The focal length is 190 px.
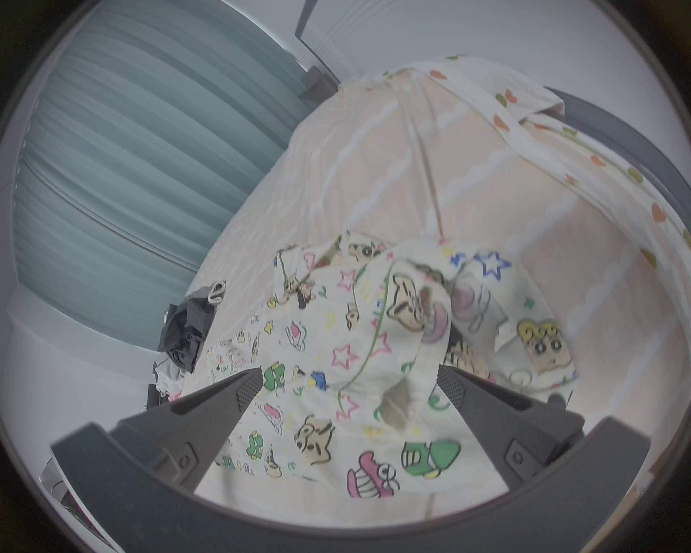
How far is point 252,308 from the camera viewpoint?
38.5cm

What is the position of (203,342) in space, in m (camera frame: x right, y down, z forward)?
(-0.516, 0.240, 0.560)

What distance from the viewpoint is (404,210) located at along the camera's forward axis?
179 millimetres

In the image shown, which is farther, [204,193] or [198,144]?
[204,193]

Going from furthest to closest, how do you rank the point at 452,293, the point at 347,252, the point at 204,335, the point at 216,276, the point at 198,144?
the point at 198,144 → the point at 216,276 → the point at 204,335 → the point at 347,252 → the point at 452,293

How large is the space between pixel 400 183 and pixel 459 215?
69mm

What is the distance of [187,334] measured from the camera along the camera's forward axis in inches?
21.72

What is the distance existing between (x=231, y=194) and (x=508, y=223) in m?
1.56

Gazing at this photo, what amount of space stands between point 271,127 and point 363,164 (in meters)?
1.33

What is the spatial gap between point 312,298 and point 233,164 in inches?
54.27

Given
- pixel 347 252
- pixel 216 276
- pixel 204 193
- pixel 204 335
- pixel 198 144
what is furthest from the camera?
pixel 204 193

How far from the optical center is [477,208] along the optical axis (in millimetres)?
145

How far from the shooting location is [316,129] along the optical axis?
351 millimetres

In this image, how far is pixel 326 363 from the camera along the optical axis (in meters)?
0.19

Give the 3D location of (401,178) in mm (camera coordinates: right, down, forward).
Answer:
(61, -105, 181)

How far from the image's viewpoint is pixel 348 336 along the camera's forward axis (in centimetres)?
18.7

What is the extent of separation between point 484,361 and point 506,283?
0.197ft

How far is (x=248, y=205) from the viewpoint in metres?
0.89

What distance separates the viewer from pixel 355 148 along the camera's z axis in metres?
0.21

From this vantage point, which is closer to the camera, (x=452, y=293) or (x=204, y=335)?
(x=452, y=293)

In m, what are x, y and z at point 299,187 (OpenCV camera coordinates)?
(-0.100, -0.201, 0.390)

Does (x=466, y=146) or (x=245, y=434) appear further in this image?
(x=245, y=434)

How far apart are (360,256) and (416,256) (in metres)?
0.07
